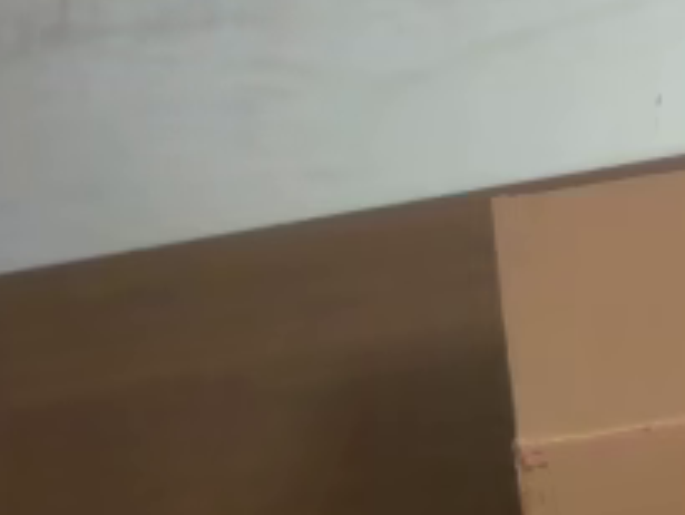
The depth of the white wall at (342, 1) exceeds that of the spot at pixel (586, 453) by 35.8 centimeters.
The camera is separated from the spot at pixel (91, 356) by 54.3 centimeters.
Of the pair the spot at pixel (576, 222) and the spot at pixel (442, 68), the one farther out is the spot at pixel (442, 68).
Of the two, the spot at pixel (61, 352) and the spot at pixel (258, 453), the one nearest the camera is the spot at pixel (258, 453).
